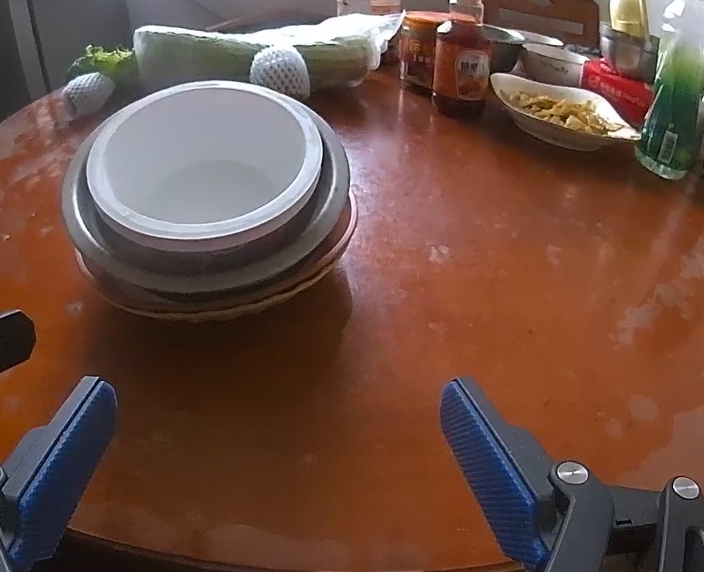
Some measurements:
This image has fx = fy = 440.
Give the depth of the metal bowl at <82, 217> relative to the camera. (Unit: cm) 17.6 cm
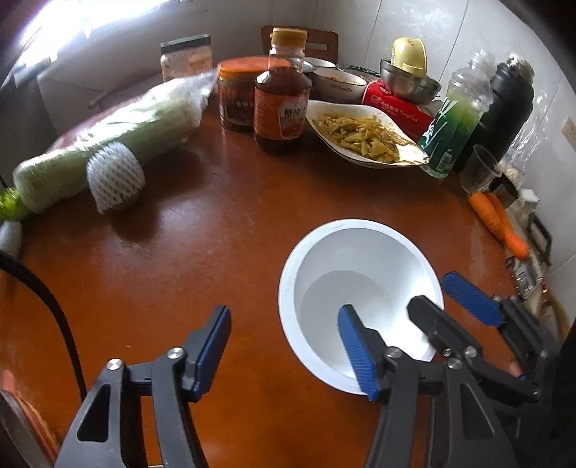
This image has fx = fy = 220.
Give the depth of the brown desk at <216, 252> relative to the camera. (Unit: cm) 17.9 cm
